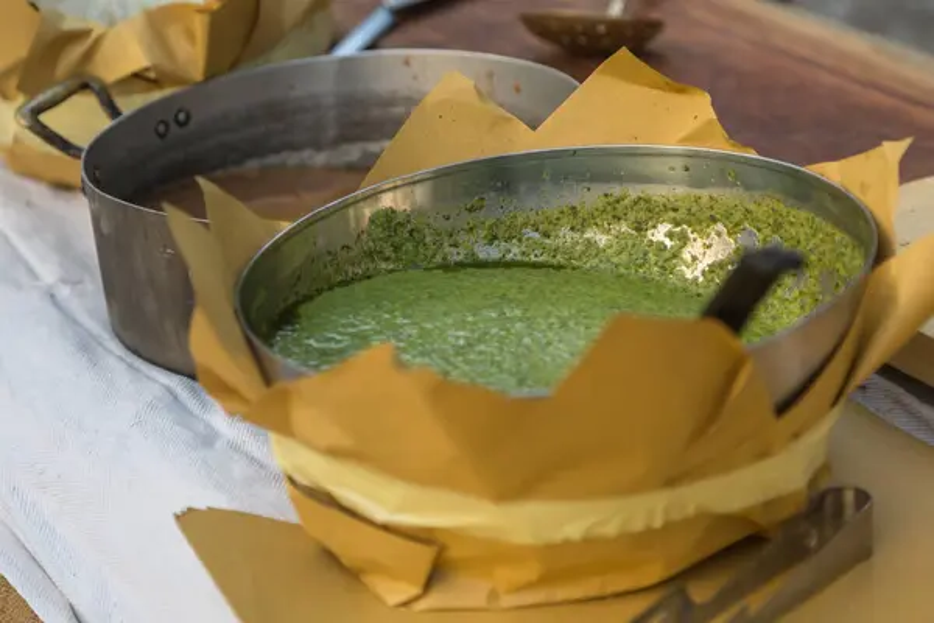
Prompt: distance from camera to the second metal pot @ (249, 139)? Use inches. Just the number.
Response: 43.6

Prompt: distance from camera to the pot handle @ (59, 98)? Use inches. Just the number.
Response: 42.7

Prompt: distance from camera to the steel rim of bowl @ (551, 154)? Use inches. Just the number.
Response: 32.9

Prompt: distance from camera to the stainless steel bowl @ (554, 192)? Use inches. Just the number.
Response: 33.3

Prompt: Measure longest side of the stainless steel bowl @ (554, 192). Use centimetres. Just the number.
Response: 30.4

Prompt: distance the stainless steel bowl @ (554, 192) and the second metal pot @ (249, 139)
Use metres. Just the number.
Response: 0.326

